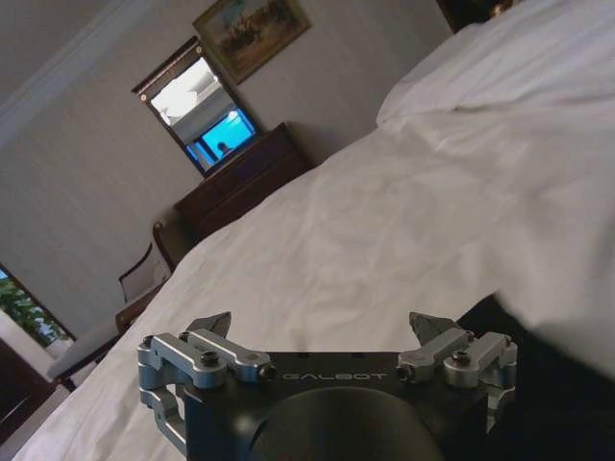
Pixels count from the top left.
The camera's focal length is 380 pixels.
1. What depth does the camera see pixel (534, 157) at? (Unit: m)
0.40 meters
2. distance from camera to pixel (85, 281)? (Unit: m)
3.93 meters
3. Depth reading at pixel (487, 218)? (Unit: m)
0.37 meters
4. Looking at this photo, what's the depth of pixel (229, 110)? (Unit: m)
3.36 meters
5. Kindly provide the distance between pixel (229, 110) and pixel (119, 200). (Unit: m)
1.40 meters
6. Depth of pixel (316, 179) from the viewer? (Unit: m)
1.16 meters
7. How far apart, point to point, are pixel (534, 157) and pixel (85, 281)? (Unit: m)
4.39 meters
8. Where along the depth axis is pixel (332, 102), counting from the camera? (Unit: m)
3.34 meters
